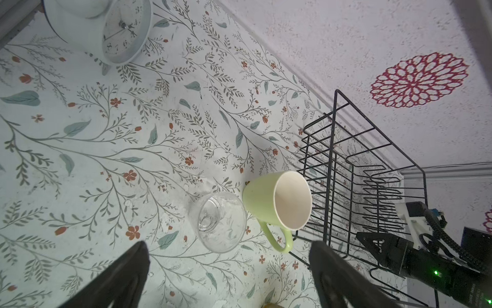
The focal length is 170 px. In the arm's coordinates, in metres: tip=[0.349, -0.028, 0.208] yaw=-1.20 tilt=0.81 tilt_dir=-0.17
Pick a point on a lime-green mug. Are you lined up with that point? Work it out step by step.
Lime-green mug: at (282, 207)
Where the gripper would land, going straight down: (173, 212)
Error right in the image ≈ 0.175 m
Error up in the image ≈ 0.003 m
Image right, in the arm's axes = (cos(yaw), sin(yaw)) = (cos(-1.20), sin(-1.20)) = (0.362, -0.932)
Image up, in the arm's axes = (-sin(yaw), cos(yaw)) = (0.932, 0.362)
Move = error right × image right + error up × image up = 0.175 × (0.362, -0.932) + 0.003 × (0.932, 0.362) = (0.066, -0.162) m
Target = tip + move = (0.349, -0.028) + (0.066, -0.162) = (0.415, -0.190) m
Length of the move = √(0.066² + (-0.162)²) = 0.175 m
Lined up (within 0.02 m)? 0.175 ≥ 0.02, so no
